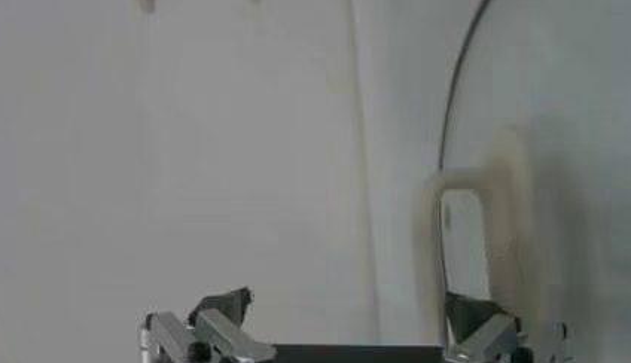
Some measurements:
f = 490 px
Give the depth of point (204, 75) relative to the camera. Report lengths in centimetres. 57.7 centimetres
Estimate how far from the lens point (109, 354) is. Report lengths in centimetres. 54.8 centimetres
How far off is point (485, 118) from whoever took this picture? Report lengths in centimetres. 27.8 centimetres
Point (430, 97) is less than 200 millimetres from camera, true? no
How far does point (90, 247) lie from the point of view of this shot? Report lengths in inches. 21.8 inches
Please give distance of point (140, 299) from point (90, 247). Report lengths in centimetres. 8.1 centimetres
